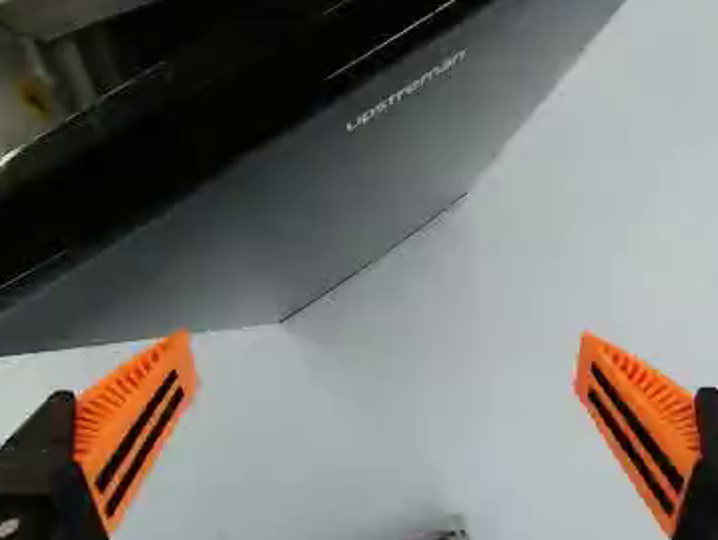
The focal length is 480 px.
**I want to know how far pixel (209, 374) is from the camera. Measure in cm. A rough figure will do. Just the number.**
96

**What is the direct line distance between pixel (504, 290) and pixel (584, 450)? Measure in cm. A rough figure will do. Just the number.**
35

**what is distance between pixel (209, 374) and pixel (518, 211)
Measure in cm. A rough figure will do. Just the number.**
70

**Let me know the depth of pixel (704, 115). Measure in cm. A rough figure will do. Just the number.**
99

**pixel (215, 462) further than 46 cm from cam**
yes

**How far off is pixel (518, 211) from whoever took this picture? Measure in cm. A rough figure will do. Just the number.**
98

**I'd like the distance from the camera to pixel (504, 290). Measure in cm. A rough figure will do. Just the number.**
97

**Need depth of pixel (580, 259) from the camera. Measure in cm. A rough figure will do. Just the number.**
97

